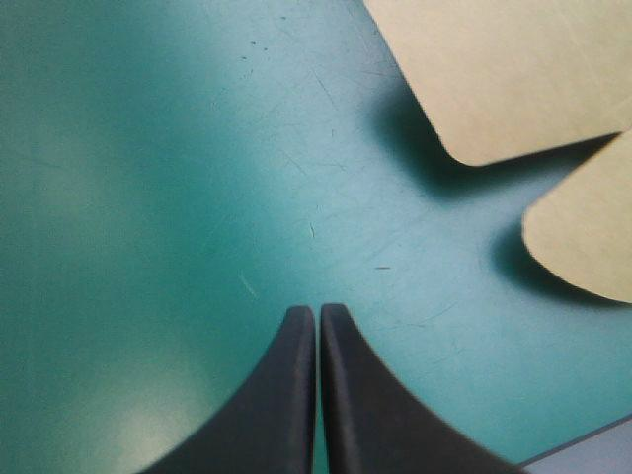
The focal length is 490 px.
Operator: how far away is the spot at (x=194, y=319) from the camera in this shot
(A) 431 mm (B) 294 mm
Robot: B
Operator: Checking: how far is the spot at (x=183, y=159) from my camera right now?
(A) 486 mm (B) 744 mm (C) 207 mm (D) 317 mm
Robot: D
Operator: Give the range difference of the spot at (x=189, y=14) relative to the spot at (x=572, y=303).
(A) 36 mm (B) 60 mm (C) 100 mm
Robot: B
